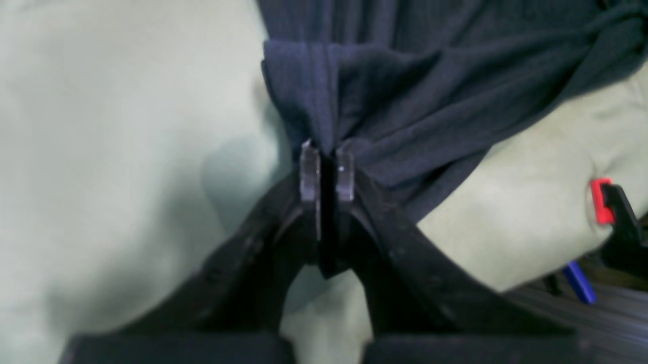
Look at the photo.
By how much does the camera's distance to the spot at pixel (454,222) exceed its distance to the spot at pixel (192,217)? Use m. Approximately 0.022 metres
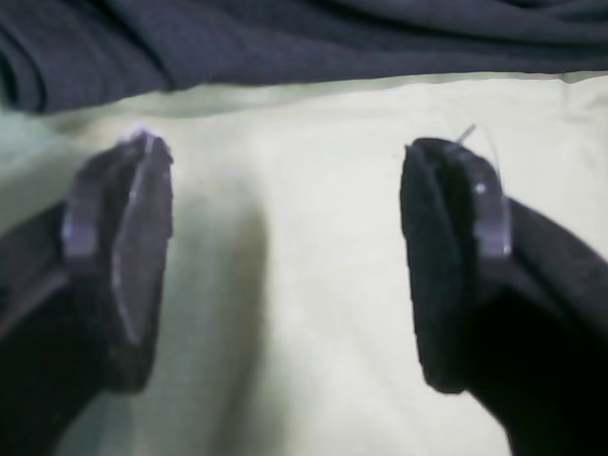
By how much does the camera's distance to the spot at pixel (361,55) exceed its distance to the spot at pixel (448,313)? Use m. Approximately 0.106 metres
